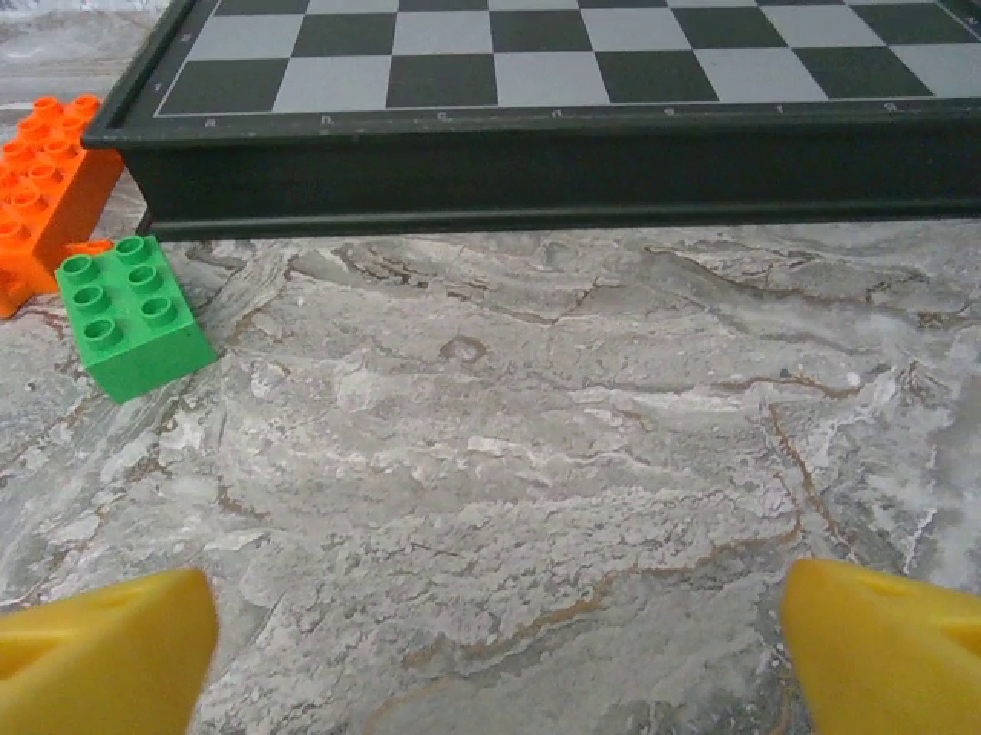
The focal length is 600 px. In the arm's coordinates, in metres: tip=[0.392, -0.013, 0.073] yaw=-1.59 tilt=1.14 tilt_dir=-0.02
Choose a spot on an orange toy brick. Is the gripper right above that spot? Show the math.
Orange toy brick: at (55, 184)
Where the gripper would land: (498, 680)
Gap right in the picture ≈ -0.161 m
Gap up in the picture ≈ 0.161 m
Picture right, in the arm's axes = (cos(yaw), sin(yaw)) = (cos(-1.59), sin(-1.59)) = (-0.019, -1.000)
Picture up, in the arm's axes = (-sin(yaw), cos(yaw)) = (1.000, -0.019)
Move = gap right × picture right + gap up × picture up = -0.161 × (-0.019, -1.000) + 0.161 × (1.000, -0.019) = (0.164, 0.158) m
New position = tip + move = (0.392, -0.013) + (0.164, 0.158) = (0.556, 0.145) m
Length of the move = √(0.164² + 0.158²) = 0.228 m
Lined up (within 0.02 m)? 0.228 ≥ 0.02, so no
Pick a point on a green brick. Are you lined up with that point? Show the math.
Green brick: at (141, 340)
Where the gripper would land: (498, 680)
Gap right in the picture ≈ -0.103 m
Gap up in the picture ≈ 0.085 m
Picture right, in the arm's axes = (cos(yaw), sin(yaw)) = (cos(-1.59), sin(-1.59)) = (-0.019, -1.000)
Picture up, in the arm's axes = (-sin(yaw), cos(yaw)) = (1.000, -0.019)
Move = gap right × picture right + gap up × picture up = -0.103 × (-0.019, -1.000) + 0.085 × (1.000, -0.019) = (0.087, 0.101) m
New position = tip + move = (0.392, -0.013) + (0.087, 0.101) = (0.479, 0.088) m
Length of the move = √(0.087² + 0.101²) = 0.133 m
Lined up (within 0.02 m)? 0.133 ≥ 0.02, so no
